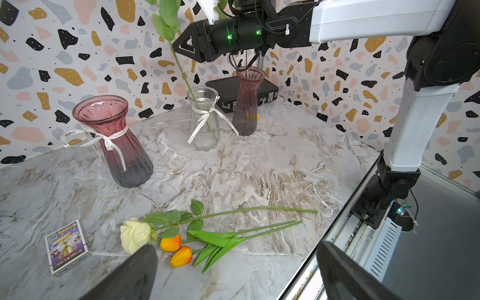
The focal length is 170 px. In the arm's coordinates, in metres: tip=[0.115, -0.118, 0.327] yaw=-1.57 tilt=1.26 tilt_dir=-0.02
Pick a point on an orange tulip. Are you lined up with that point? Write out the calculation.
Orange tulip: at (182, 257)
Going straight down, the gripper lands: below the picture
Offset right in the picture ≈ -0.089 m
Offset up in the picture ≈ 0.076 m
Picture right, in the arm's axes = (cos(yaw), sin(yaw)) = (cos(-1.57), sin(-1.57)) = (0.001, -1.000)
Picture up, in the arm's axes = (-sin(yaw), cos(yaw)) = (1.000, 0.001)
Move = offset right × picture right + offset up × picture up = -0.089 × (0.001, -1.000) + 0.076 × (1.000, 0.001) = (0.076, 0.089) m
Target = tip + move = (0.115, -0.118) + (0.076, 0.089) = (0.191, -0.029) m
Length of the move = √(0.076² + 0.089²) = 0.117 m
Lined up (within 0.02 m)? 0.117 ≥ 0.02, so no
